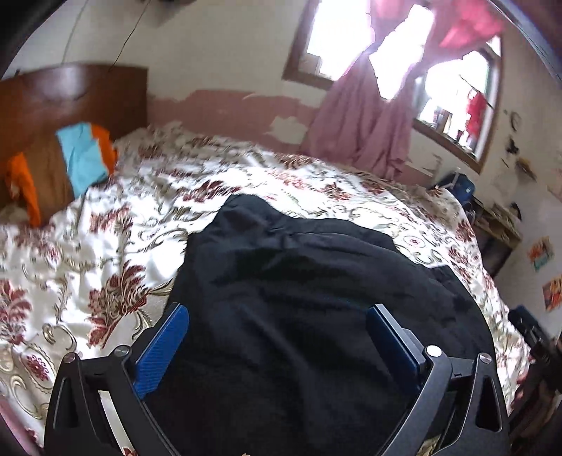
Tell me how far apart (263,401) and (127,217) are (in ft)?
1.621

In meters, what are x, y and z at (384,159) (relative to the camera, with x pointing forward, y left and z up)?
(1.165, -0.662, 0.515)

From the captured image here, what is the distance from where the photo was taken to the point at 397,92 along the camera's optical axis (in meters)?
0.988

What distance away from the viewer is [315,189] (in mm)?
675

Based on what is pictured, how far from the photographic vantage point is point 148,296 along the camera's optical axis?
217 millimetres

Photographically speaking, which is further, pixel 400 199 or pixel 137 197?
pixel 400 199

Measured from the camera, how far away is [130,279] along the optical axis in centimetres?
26.0

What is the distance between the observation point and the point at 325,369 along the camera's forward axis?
13.6 cm

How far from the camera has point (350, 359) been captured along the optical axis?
0.139 metres

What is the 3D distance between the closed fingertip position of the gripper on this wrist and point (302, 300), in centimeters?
4.0

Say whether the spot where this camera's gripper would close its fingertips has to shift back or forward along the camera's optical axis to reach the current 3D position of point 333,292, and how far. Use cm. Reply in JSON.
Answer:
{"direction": "forward", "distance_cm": 3.9}

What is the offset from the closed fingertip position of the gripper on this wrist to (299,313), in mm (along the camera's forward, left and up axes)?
(27, -16, -19)

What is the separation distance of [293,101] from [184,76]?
2.470ft

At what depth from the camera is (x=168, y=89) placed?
104.2 centimetres

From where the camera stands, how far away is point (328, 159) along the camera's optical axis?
47.43 inches

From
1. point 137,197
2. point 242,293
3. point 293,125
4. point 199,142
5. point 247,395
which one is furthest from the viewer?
point 293,125

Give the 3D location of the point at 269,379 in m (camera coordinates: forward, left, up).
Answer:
(0.131, 0.006, -0.097)

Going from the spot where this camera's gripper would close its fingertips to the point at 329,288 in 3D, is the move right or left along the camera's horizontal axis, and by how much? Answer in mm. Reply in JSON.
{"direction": "right", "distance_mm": 42}

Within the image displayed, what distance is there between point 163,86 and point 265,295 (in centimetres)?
159.0

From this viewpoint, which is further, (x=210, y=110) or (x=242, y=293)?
(x=210, y=110)

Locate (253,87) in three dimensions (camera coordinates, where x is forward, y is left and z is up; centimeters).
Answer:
(107.2, 14.8, 95.0)

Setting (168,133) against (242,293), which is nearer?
(242,293)

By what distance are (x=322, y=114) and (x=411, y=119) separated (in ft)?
1.922

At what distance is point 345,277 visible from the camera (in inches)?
7.09

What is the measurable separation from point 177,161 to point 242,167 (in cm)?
35.0

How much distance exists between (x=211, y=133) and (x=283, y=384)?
4.640 ft

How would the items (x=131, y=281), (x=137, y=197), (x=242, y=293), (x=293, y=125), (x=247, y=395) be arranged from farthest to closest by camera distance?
(x=293, y=125), (x=137, y=197), (x=131, y=281), (x=242, y=293), (x=247, y=395)
